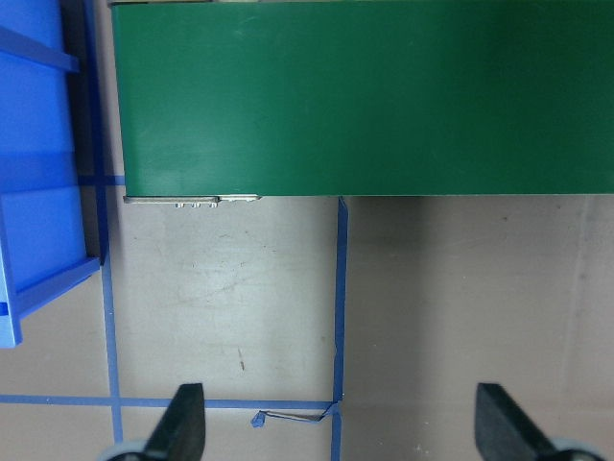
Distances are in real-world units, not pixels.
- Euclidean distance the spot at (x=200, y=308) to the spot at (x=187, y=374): 7.5 cm
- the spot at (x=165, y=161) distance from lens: 36.2 cm
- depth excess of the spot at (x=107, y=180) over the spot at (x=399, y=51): 8.9 cm
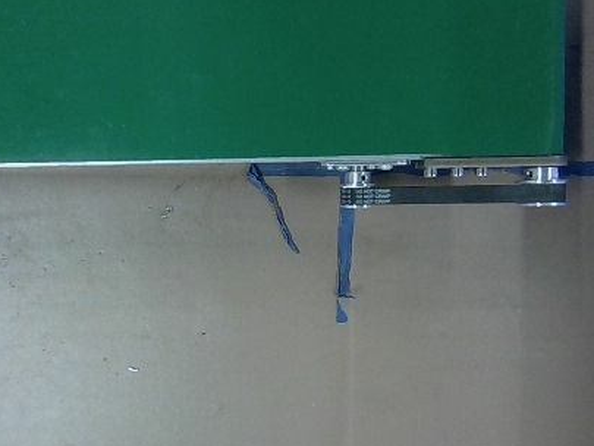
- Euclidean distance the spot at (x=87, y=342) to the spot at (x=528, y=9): 33.7 cm
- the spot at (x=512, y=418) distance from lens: 46.0 cm
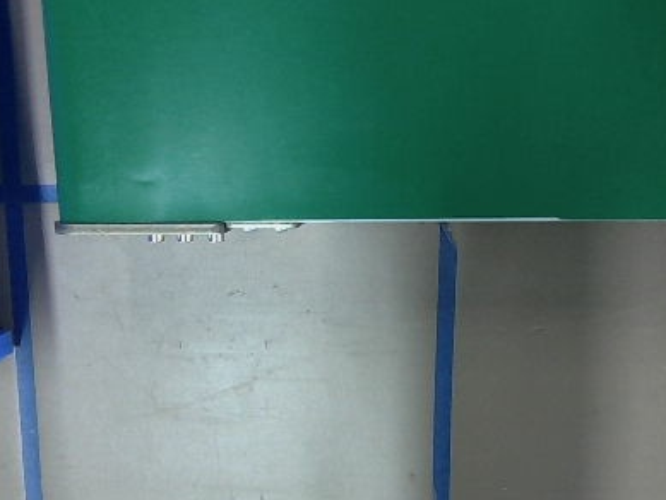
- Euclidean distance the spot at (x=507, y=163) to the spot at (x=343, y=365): 15.7 cm
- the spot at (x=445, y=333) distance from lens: 44.1 cm
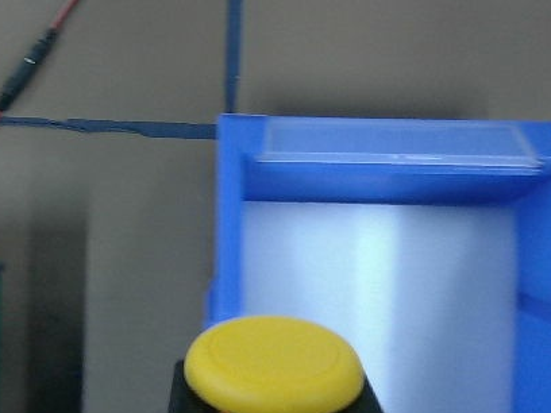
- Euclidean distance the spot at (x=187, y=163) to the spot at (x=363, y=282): 13.3 cm
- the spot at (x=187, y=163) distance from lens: 40.3 cm
